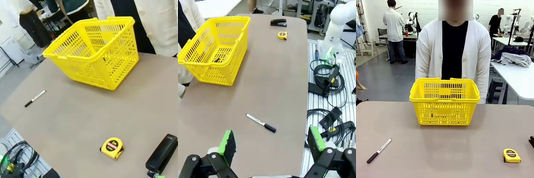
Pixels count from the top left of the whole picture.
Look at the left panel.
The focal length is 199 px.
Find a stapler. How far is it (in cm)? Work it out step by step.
Location: (162, 153)
Edges: (148, 176), (173, 135)
Apparent size = √((173 − 148)² + (176 − 135)²) = 48 px
True size ≈ 12.2 cm
Depth = focal length × true size ÷ apparent size = 199 × 12.2 ÷ 48 = 50.6 cm
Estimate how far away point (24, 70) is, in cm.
376.6
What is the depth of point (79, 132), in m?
0.697
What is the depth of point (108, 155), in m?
0.567
